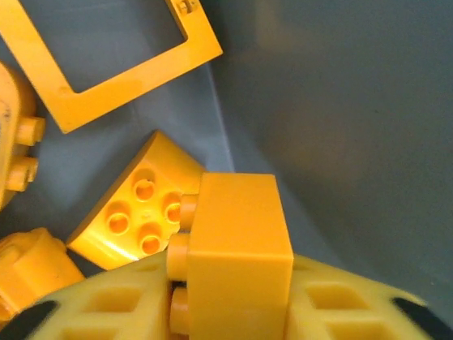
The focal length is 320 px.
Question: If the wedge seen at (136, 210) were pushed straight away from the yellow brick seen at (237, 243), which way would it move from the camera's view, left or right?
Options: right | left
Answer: left

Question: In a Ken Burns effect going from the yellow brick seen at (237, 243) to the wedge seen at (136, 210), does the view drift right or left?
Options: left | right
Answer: left

